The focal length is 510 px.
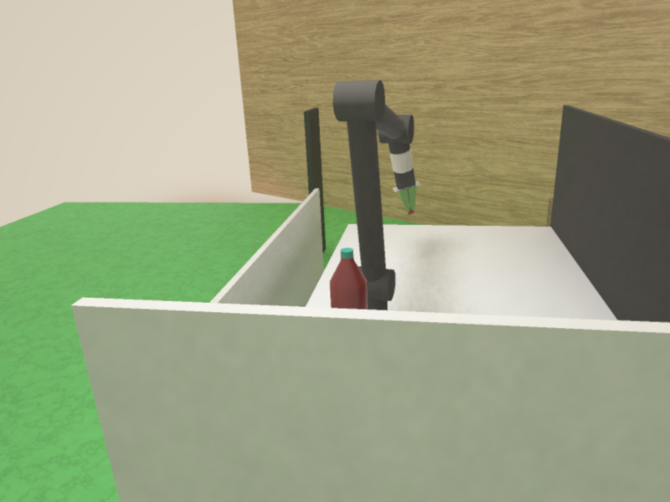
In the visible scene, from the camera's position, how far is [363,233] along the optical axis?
1.275 metres

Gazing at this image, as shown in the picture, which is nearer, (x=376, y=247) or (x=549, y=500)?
(x=549, y=500)

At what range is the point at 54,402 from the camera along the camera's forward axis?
2428 mm

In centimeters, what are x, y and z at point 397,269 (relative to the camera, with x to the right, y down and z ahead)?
(22.7, 6.9, 184.6)

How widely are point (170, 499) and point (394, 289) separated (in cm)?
86.8

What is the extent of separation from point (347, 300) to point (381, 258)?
0.207 m

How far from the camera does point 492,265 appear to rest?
1844 millimetres

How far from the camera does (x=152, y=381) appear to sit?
577 millimetres

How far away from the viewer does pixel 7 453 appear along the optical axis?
2110 mm

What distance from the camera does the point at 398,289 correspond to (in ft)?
5.518

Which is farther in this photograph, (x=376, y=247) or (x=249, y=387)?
(x=376, y=247)

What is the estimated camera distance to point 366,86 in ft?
3.566

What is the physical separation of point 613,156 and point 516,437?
4.102 ft

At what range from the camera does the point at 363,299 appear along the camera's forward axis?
1.170 metres

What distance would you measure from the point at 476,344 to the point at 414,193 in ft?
4.133

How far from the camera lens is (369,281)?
134.4cm

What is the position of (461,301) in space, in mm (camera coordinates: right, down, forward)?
(396, 158, 1580)

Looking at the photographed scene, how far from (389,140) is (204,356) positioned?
117.1 cm

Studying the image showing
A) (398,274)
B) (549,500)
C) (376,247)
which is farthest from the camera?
(398,274)

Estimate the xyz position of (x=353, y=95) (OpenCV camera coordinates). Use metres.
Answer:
(0.039, -0.335, 1.092)

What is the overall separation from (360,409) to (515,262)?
1.476 metres

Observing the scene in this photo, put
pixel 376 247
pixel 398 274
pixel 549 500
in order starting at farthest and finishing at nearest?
pixel 398 274
pixel 376 247
pixel 549 500

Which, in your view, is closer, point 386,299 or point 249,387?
point 249,387
